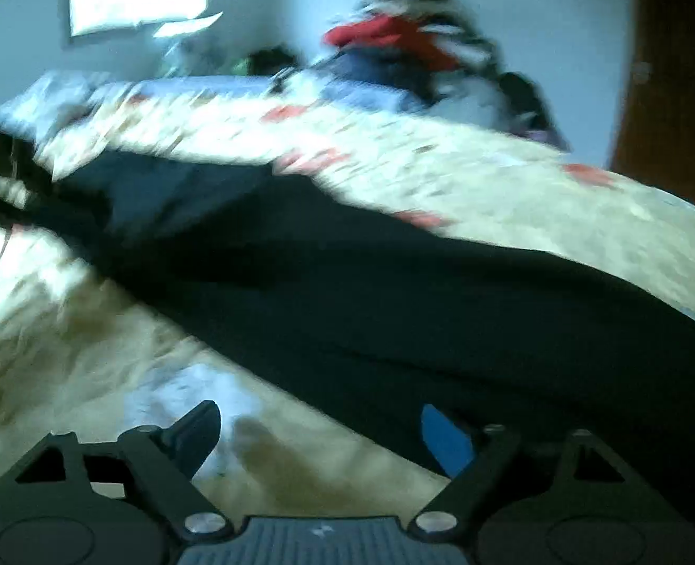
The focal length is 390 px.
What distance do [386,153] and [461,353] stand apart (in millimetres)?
433

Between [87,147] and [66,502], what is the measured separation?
0.819m

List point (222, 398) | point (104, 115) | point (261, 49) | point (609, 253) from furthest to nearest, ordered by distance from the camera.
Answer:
1. point (261, 49)
2. point (104, 115)
3. point (609, 253)
4. point (222, 398)

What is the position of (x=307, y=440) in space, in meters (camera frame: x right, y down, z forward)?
(-0.017, 0.068, 0.157)

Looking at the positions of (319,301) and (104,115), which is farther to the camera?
(104,115)

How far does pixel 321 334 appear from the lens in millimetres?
193

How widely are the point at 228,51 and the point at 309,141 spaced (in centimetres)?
257.3

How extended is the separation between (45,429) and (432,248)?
0.251 metres

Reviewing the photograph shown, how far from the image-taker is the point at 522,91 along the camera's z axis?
1.980m

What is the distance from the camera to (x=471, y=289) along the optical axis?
22.4 centimetres

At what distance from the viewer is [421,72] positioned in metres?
1.803

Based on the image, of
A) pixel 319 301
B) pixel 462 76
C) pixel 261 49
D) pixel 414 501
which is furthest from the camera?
pixel 261 49

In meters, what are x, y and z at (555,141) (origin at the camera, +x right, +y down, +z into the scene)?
(1.195, -0.828, 1.921)

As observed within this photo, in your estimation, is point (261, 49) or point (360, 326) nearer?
point (360, 326)

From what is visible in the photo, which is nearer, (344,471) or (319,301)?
(344,471)

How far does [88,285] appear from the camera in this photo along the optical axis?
0.823ft

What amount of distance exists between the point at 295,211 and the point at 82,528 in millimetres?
287

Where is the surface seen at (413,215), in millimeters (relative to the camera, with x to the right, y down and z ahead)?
(62, -64, 363)

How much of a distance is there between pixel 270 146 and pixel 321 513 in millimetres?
557

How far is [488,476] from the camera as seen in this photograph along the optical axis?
67 millimetres

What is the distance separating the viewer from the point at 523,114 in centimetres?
194.8

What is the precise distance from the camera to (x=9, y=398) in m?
0.157

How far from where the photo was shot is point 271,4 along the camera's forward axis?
2.635 m
